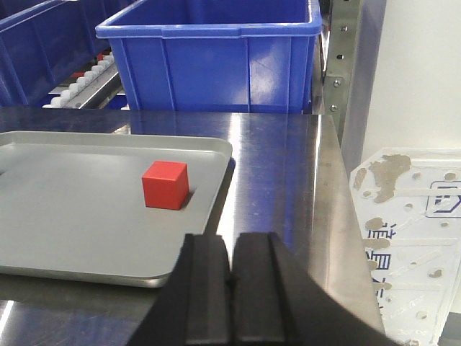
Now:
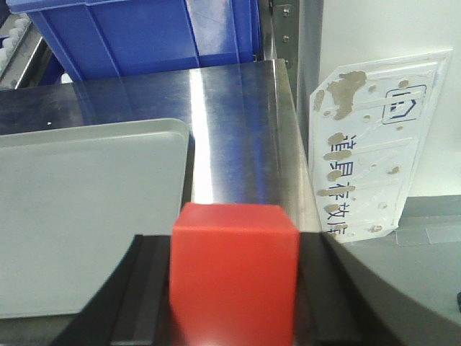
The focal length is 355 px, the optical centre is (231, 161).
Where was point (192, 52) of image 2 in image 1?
[245, 99]
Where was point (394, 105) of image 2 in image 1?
[439, 198]
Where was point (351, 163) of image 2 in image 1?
[388, 255]
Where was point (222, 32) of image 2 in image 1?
[276, 82]
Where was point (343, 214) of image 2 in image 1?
hidden
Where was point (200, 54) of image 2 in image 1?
[252, 102]
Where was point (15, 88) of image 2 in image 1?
[78, 108]
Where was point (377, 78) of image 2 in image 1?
[423, 165]
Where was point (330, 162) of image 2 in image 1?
[365, 250]
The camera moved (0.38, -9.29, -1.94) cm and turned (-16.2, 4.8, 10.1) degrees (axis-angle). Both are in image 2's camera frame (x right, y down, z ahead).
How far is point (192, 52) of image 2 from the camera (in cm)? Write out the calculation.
Same point in image 1: (245, 99)
Lens distortion: small
Without the rotation = (245, 99) rotated by (16.2, -4.8, -10.1) degrees = (193, -12)
Parallax in y = -12 - 52 = -64 px
Pixels from centre = -12 - 161 = -173 px
Depth = (focal length × move down - pixels from centre × move ahead) / parallax = (355 × (-9.29) - (-173) × (-1.94)) / (-64) = (-3297.95 - 335.62) / (-64) = -3633.57 / (-64) = 56.8 cm
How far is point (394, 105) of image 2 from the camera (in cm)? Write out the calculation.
Same point in image 1: (439, 198)
Lens distortion: small
Without the rotation = (439, 198) rotated by (16.2, -4.8, -10.1) degrees = (400, 64)
Parallax in y = 64 - 105 = -41 px
Pixels from centre = 64 - 161 = -97 px
Depth = (focal length × move down - pixels from centre × move ahead) / parallax = (355 × (-9.29) - (-97) × (-1.94)) / (-41) = (-3297.95 - 188.18) / (-41) = -3486.13 / (-41) = 85.0 cm
